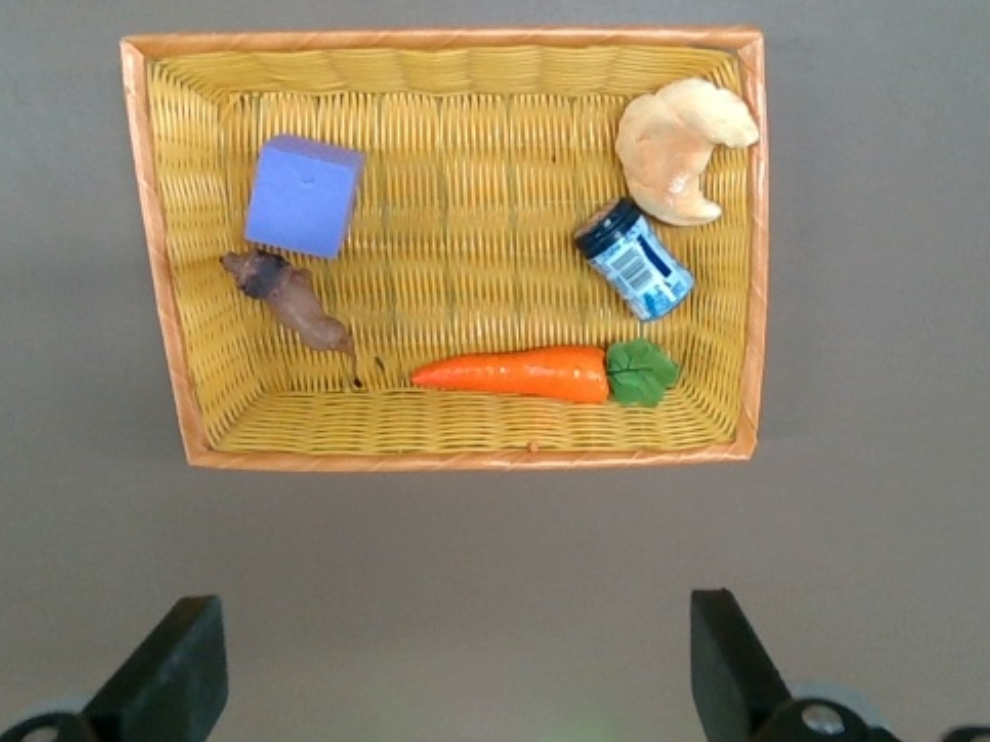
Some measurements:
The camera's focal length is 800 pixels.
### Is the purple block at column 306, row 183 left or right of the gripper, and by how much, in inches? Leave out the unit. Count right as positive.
-4

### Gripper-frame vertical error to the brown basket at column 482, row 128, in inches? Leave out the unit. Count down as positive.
-6

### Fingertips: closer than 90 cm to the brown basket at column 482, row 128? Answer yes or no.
yes

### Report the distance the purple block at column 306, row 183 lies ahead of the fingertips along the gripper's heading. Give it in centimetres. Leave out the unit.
34

